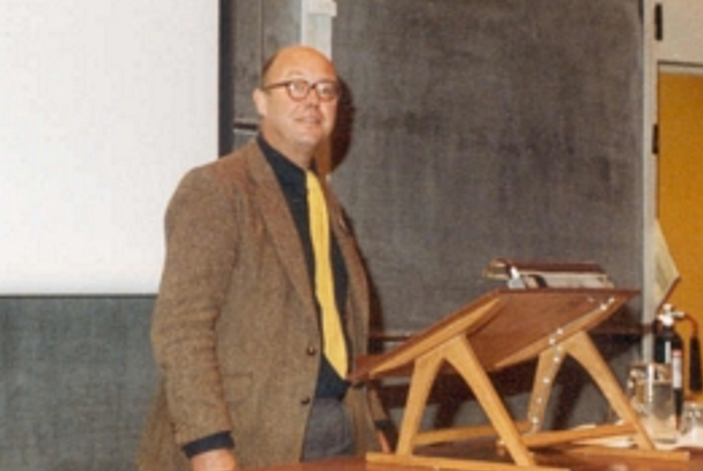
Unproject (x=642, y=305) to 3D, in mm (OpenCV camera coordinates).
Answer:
(865, 208, 4426)

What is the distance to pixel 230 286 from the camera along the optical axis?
282 cm

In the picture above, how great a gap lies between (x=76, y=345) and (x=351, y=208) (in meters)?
0.86

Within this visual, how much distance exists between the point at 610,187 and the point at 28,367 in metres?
1.96

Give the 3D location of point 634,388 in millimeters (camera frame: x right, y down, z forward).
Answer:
(530, 287, 2790)

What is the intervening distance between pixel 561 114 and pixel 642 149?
0.37 metres

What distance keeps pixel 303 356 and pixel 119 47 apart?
849 millimetres

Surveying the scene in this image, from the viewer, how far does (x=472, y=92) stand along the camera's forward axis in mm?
3991

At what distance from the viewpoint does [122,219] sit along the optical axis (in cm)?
320

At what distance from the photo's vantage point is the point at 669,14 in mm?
5594

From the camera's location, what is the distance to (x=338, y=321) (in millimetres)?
2888

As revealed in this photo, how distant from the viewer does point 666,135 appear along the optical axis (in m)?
5.70

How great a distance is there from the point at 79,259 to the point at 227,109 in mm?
537

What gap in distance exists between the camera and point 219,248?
2.77 m

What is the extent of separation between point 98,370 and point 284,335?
0.57 m

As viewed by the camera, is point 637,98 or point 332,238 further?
point 637,98

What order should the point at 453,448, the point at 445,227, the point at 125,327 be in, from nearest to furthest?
1. the point at 453,448
2. the point at 125,327
3. the point at 445,227

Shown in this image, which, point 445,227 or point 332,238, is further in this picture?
point 445,227

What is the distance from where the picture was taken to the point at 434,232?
12.8ft

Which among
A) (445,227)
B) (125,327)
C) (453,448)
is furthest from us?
(445,227)

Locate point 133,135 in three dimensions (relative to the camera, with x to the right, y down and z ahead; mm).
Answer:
(-473, -216, 3219)

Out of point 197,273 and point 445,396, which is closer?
point 197,273

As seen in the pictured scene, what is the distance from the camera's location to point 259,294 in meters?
2.83
